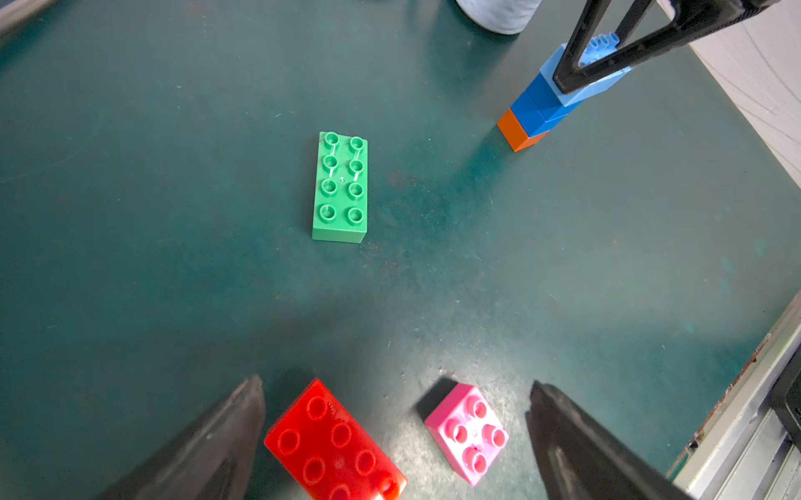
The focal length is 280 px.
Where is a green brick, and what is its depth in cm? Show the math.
Pixel: (339, 185)
Endpoints: (339, 241), (345, 135)
Apparent size = sqrt((345 - 339)^2 + (241 - 135)^2) = 106 px
Real size ≈ 6.6 cm
Depth = focal length * real size / apparent size = 280 * 6.6 / 106 = 17.4 cm
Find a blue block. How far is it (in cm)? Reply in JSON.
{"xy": [537, 113], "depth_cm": 22.3}
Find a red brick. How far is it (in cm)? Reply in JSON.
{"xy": [334, 441], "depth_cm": 12.6}
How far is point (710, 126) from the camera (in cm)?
38.4
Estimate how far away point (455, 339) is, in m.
0.179
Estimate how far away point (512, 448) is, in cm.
16.9
